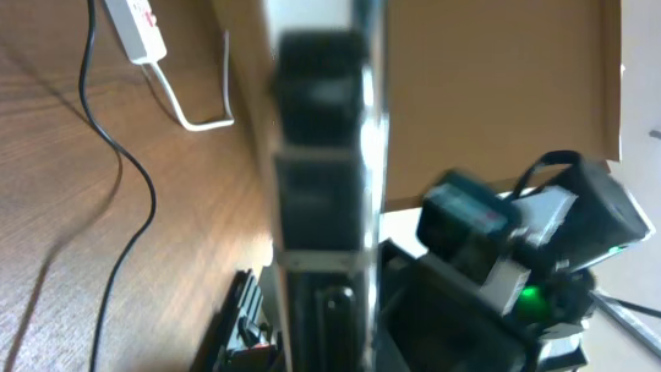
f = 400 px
How much distance separates the camera from the surface at column 651, row 86? I need it in millimeters. Reply in plain English.
Answer:
It's 2316 mm away.
Which one is more distant from the lens: the surface at column 631, row 157 or the surface at column 189, row 323? Reply in plain English.
Answer:
The surface at column 631, row 157 sits farther back.
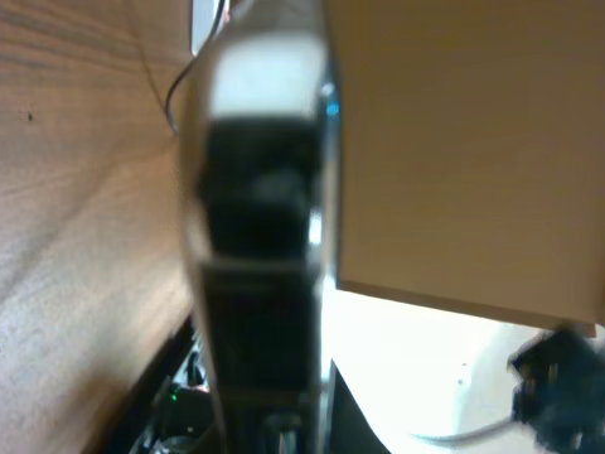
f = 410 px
How much distance separates the camera from the surface at column 67, row 396? I need it in millimeters. Reply in plain English.
Answer:
It's 301 mm away.
Which one is more distant from the lens: the surface at column 587, row 86 or the surface at column 333, row 429? Reply in plain English.
Answer:
The surface at column 587, row 86 sits farther back.
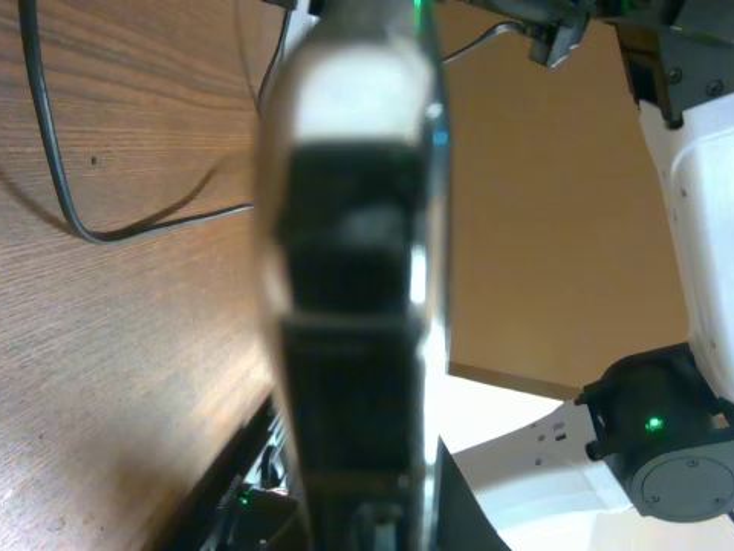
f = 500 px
How much distance separates the camera from the surface at column 110, row 149? I need it in millimeters. Reply in plain English.
Answer:
It's 256 mm away.
Which one is more distant from the lens: the surface at column 454, row 182 or the surface at column 479, row 472? Reply in plain English.
Answer:
The surface at column 454, row 182 sits farther back.
